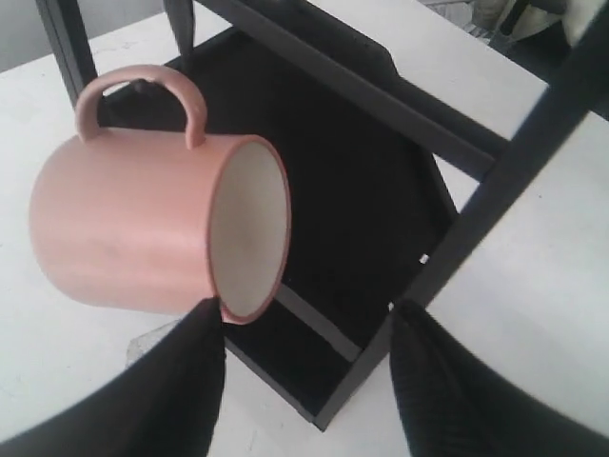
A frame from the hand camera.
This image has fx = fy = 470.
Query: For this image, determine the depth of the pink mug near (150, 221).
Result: 7.2 inches
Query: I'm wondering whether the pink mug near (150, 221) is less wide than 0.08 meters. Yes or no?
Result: no
